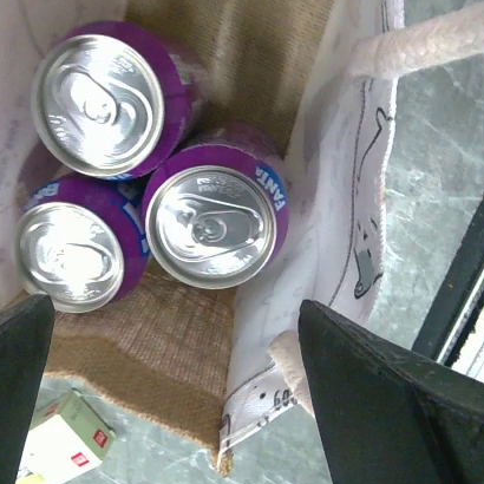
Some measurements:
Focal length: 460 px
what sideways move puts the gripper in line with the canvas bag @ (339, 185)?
Right: 61 millimeters.
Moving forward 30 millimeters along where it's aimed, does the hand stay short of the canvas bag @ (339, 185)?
Yes.
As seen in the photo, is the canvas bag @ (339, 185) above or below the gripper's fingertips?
Above.
